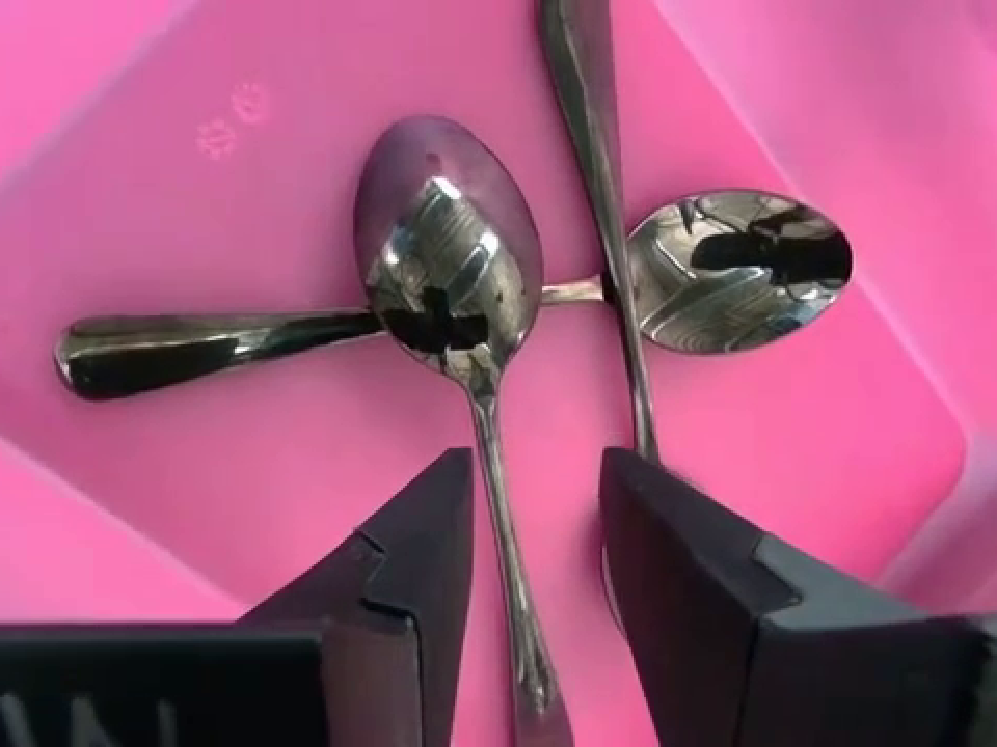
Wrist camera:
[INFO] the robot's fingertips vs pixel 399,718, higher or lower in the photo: Higher
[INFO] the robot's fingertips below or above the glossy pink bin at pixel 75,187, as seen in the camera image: Below
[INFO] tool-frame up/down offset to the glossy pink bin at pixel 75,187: Up: 43 millimetres
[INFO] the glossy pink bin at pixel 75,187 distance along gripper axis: 41 millimetres
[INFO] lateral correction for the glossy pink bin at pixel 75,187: Left
